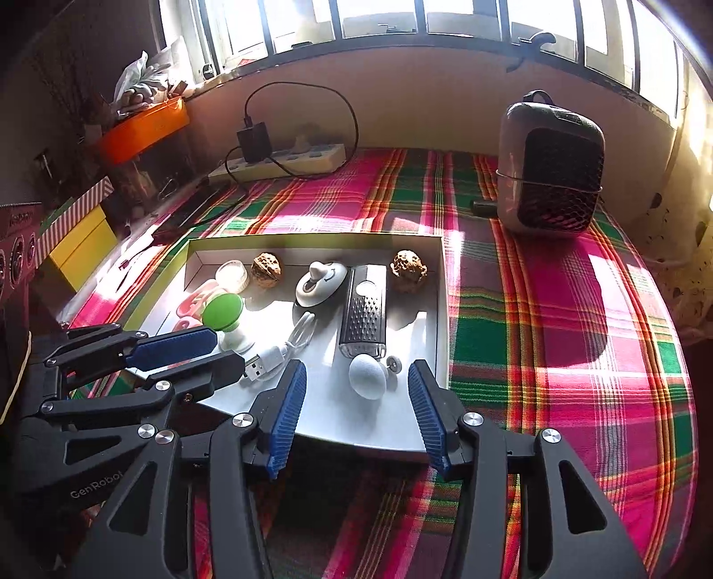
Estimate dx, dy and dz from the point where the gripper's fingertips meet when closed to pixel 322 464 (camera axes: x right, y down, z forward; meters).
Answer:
(-0.019, 0.054, 0.000)

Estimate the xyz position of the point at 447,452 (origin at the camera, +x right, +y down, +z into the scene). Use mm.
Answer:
(27, 45, 68)

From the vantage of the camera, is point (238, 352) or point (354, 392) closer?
point (354, 392)

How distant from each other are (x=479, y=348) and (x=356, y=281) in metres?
0.095

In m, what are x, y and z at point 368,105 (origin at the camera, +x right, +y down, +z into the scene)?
(0.024, -0.337, 0.392)

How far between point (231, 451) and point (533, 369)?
0.566ft

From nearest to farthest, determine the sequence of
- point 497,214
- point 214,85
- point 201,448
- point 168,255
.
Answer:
point 201,448 → point 497,214 → point 168,255 → point 214,85

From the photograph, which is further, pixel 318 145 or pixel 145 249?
pixel 318 145

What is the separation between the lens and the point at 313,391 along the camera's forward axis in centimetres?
15.9

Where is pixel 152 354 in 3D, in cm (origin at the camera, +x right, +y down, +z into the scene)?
(-11.2, 3.1, 12.0)

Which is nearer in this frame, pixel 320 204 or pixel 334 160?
pixel 320 204

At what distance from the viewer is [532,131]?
6.23 inches

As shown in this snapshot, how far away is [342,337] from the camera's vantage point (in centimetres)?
15.8

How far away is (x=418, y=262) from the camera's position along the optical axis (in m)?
0.183

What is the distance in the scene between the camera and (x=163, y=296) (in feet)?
0.698

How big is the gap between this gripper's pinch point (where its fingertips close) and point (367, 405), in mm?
33

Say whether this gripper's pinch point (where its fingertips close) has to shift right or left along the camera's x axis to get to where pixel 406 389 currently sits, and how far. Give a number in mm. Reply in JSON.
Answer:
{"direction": "right", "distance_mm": 29}

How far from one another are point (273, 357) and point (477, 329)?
0.450 ft

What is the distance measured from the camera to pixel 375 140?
440mm

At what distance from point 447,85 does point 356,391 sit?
460 mm

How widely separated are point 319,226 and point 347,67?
1.071ft

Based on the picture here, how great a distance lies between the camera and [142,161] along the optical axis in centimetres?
38.4

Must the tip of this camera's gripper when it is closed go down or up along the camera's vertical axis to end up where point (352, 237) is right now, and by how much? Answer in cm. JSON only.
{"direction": "up", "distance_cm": 8.3}

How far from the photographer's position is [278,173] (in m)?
0.400

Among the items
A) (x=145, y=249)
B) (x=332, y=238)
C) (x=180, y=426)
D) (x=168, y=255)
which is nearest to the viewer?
(x=180, y=426)

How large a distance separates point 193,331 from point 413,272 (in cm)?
14.5

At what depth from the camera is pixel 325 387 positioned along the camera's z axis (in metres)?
0.160
